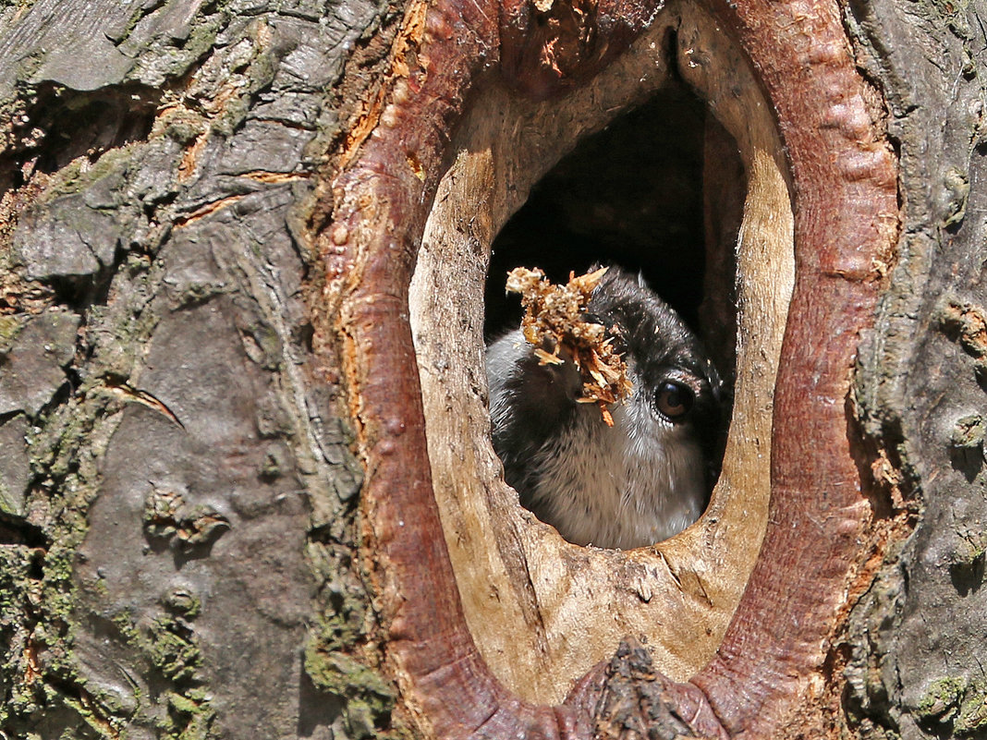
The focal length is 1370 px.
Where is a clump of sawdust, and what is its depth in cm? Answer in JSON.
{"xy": [570, 333], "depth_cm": 18.5}
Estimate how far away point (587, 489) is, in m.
0.238
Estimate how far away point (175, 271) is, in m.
0.161
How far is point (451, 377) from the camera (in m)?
0.174
